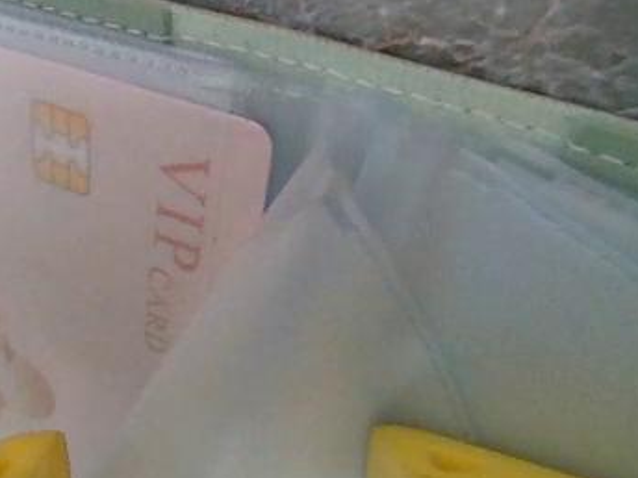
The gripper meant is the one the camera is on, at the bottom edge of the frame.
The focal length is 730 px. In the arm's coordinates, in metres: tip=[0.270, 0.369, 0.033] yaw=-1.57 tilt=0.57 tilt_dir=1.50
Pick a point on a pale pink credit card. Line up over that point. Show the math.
Pale pink credit card: pixel (75, 202)
Spot straight below the gripper: (240, 428)
Gap right in the picture ≈ -0.024 m
Gap up in the picture ≈ 0.029 m
Picture right, in the arm's axes = (cos(yaw), sin(yaw)) = (cos(-1.57), sin(-1.57)) = (0.001, -1.000)
Picture up, in the arm's axes = (-sin(yaw), cos(yaw)) = (1.000, 0.001)
Move = gap right · picture right + gap up · picture up = -0.024 · (0.001, -1.000) + 0.029 · (1.000, 0.001) = (0.029, 0.024) m
Goal = tip + move = (0.270, 0.369) + (0.029, 0.024) = (0.299, 0.393) m
Distance to move = √(0.029² + 0.024²) = 0.038 m
Lined up before moving (within 0.02 m)? 0.038 ≥ 0.02, so no
